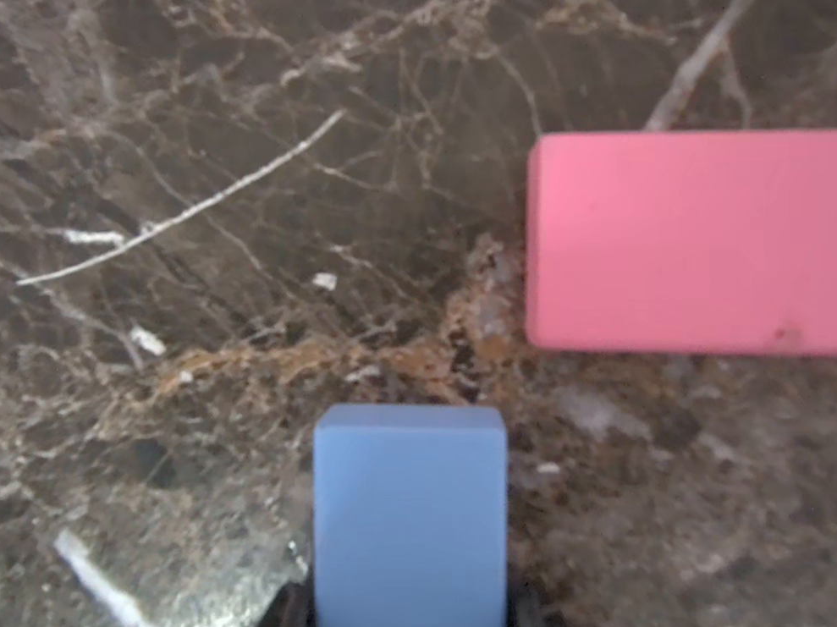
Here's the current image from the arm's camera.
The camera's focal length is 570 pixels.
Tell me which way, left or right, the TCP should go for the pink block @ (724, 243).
Right
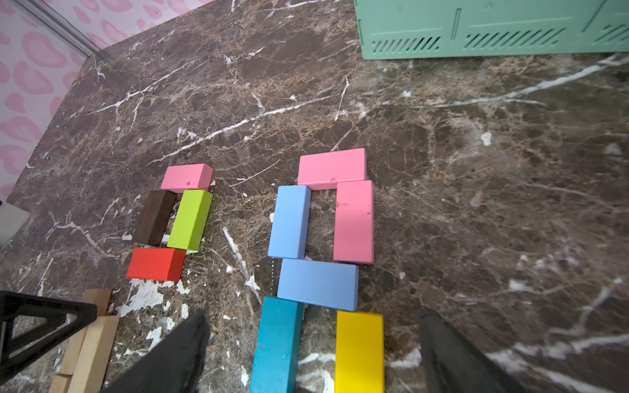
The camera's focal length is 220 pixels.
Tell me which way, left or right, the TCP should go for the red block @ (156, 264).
Left
